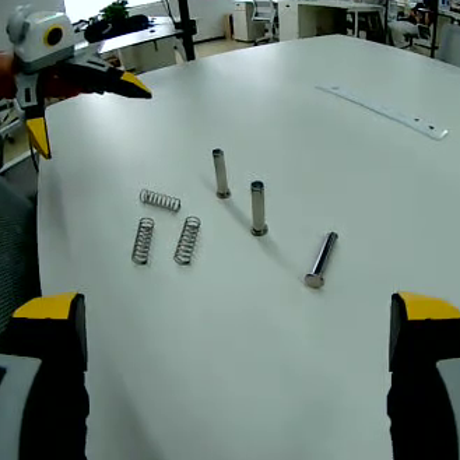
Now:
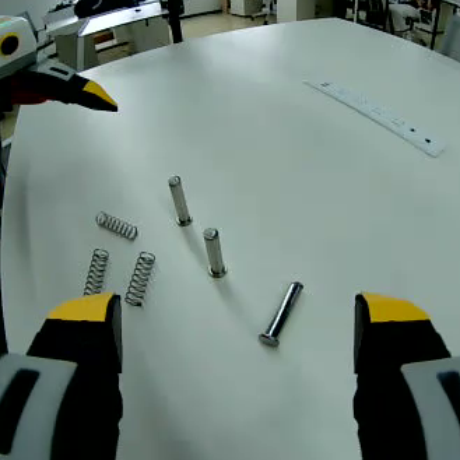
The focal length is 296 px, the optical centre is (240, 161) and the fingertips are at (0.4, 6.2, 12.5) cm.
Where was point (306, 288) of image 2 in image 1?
[340, 238]
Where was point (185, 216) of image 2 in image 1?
[224, 188]
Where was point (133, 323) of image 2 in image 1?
[181, 279]
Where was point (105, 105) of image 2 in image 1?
[141, 93]
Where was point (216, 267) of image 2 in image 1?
[258, 225]
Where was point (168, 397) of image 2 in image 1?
[219, 342]
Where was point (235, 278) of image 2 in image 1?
[275, 236]
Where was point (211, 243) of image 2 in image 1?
[256, 196]
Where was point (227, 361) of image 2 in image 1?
[274, 303]
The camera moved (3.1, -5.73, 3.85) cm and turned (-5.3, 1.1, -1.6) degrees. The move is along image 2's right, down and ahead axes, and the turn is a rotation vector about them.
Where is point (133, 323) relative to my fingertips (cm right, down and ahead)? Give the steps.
Match in image 1: (181, 279)
Lens distortion: too large to triangulate
Depth ≈ 21.2 cm
Right of the camera ≈ -9.1 cm
Down from the camera ≈ 13.8 cm
Offset = (right, down, depth) - fingertips = (-9.1, 13.8, 21.2) - (0.4, 6.2, 12.5) = (-9.5, 7.6, 8.7) cm
If I closed now, would that point be between the fingertips? no
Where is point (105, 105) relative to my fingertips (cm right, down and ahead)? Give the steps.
Match in image 1: (141, 93)
Lens distortion: large, but it mostly cancels out here
With the camera's turn undone = (141, 93) rotated by (5.3, -1.1, 1.6) degrees = (134, 60)
Shift in y = 60 - 105 = -45 px
Pixels from centre = 60 - 161 = -101 px
Depth = (focal length * move down - pixels from centre * move ahead) / shift = (296 * (-5.73) - (-101) * 3.85) / (-45) = (-1696.08 - (-388.85)) / (-45) = -1307.23 / (-45) = 29.0 cm
Right of the camera ≈ -14.5 cm
Down from the camera ≈ -6.0 cm
Offset = (right, down, depth) - fingertips = (-14.5, -6.0, 29.0) - (0.4, 6.2, 12.5) = (-14.9, -12.2, 16.5) cm
If I closed now, would that point be between the fingertips? no
